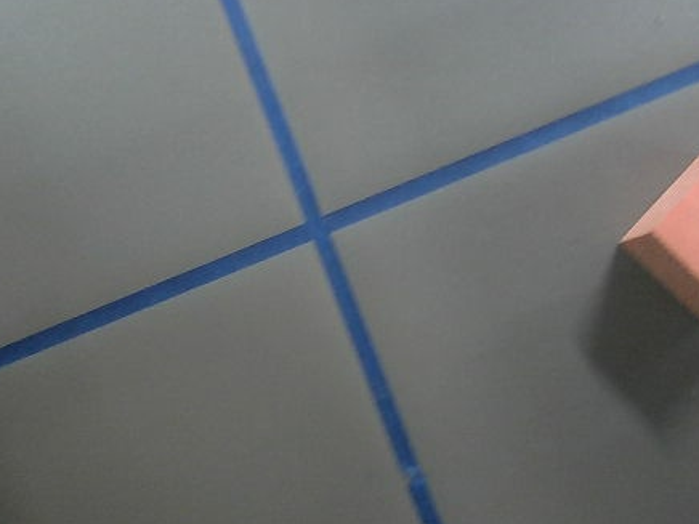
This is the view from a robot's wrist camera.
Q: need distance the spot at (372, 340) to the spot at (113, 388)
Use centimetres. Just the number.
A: 13.7
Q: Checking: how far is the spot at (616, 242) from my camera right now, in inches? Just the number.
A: 14.7
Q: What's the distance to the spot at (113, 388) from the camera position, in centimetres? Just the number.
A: 40.2
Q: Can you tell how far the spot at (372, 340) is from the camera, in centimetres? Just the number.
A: 38.7
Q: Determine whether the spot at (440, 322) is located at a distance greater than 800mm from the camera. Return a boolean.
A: false
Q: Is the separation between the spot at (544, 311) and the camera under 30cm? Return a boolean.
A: false
